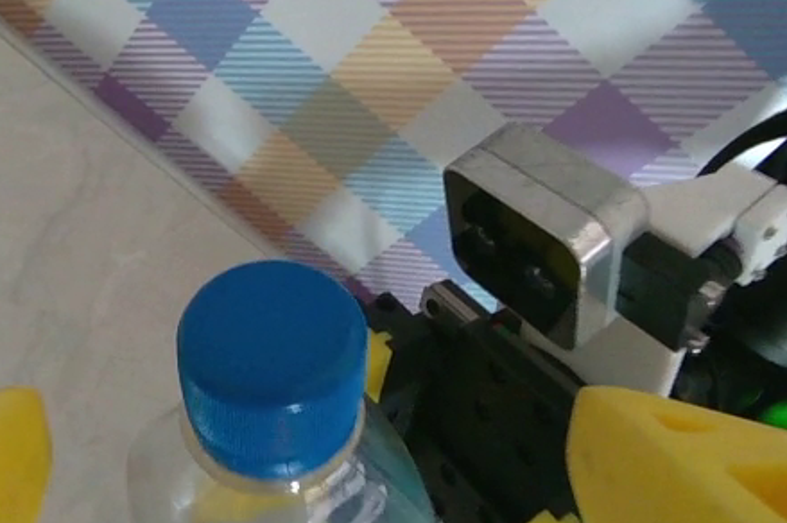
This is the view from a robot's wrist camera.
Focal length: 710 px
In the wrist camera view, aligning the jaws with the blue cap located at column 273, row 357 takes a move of 0.5 centimetres left and 0.8 centimetres up.
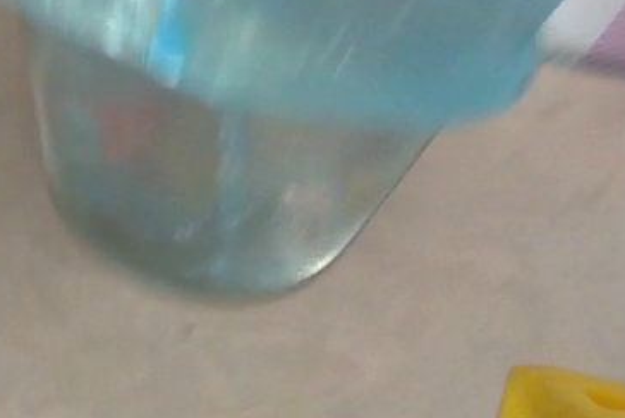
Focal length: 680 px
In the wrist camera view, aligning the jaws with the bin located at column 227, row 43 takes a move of 0.2 centimetres right and 1.5 centimetres up.
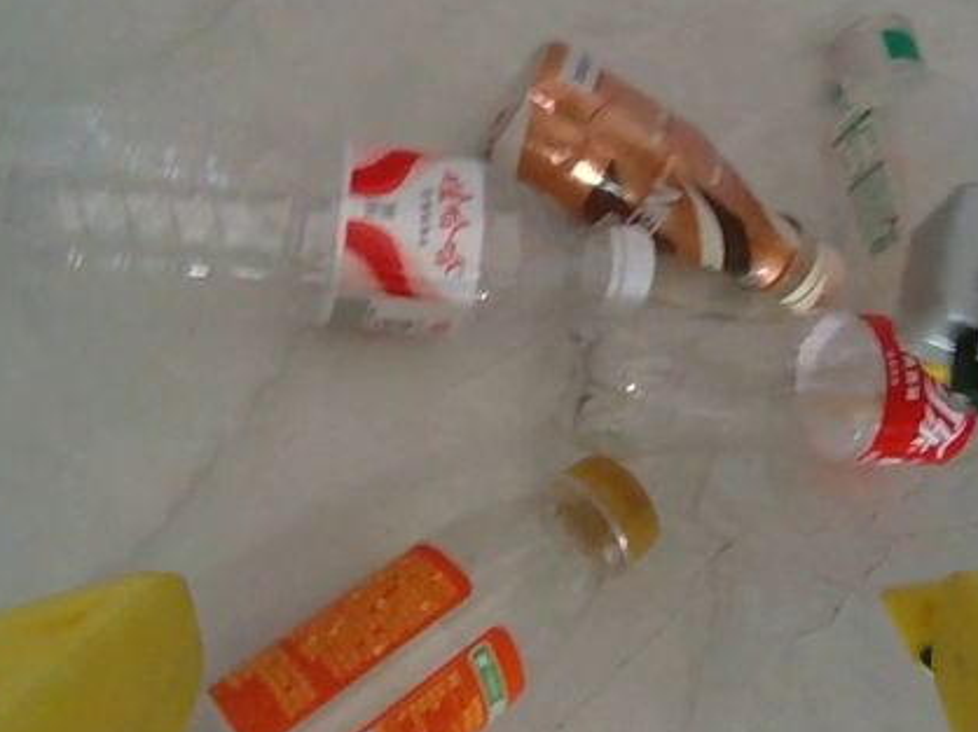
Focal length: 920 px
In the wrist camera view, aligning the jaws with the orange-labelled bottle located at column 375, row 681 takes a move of 5.2 centimetres left and 14.0 centimetres down.
